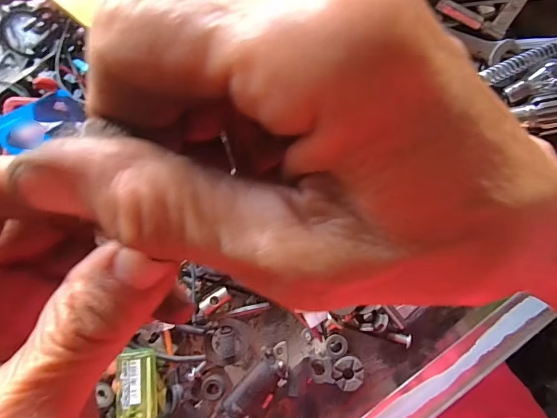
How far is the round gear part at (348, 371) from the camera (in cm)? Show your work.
Edges: (348, 355), (348, 392)
True size ≈ 2.6 cm
Size in pixels = 392 - 355 = 37 px
Focal length ≈ 380 px
Depth = focal length × true size / size in pixels = 380 × 2.6 / 37 = 26.7 cm
